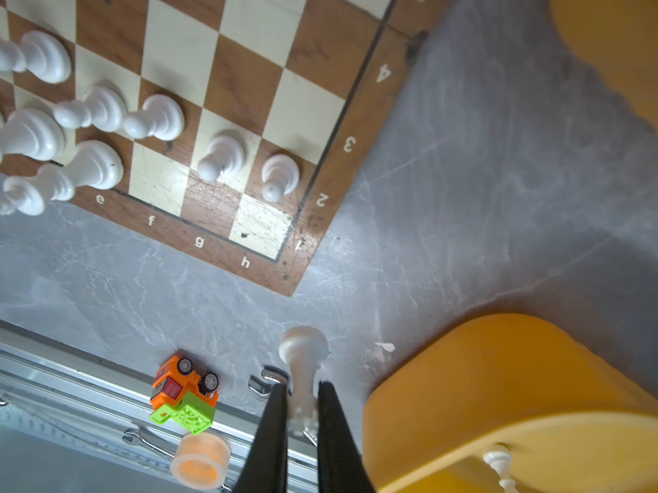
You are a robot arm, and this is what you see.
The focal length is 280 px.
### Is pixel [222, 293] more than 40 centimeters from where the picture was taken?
nope

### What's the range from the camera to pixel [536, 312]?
17.4 centimeters

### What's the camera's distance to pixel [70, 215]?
14.7 centimeters

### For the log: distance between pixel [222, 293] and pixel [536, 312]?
18.8 centimeters

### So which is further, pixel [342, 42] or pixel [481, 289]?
pixel [481, 289]

